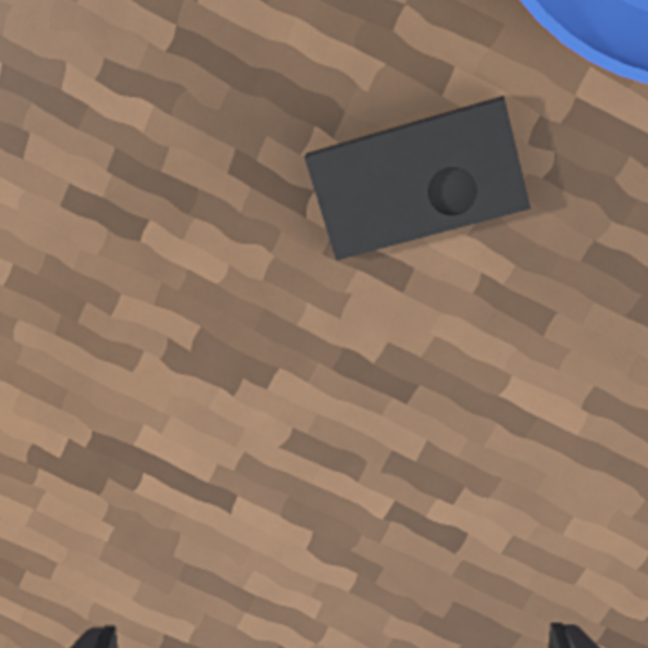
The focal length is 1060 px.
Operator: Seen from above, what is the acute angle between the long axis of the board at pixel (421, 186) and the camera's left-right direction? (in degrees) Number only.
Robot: 17
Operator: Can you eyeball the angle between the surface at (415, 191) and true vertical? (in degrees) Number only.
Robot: 90
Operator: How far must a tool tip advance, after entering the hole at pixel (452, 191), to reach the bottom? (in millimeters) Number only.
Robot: 4
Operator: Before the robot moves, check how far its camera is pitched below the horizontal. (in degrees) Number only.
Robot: 70
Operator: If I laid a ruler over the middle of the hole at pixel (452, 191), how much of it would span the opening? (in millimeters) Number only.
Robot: 21
